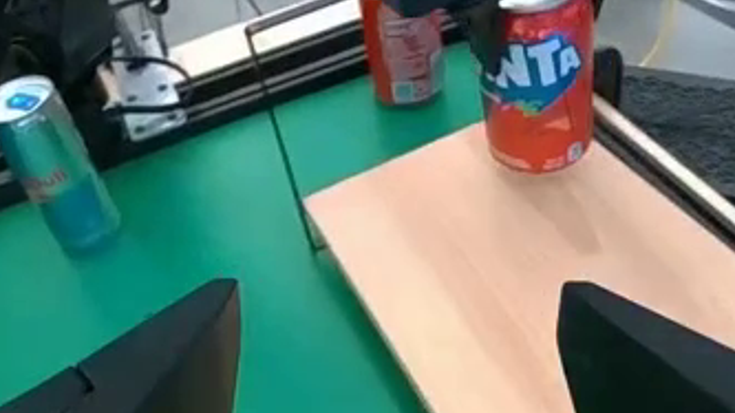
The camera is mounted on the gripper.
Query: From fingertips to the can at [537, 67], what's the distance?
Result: 31.3 centimeters.
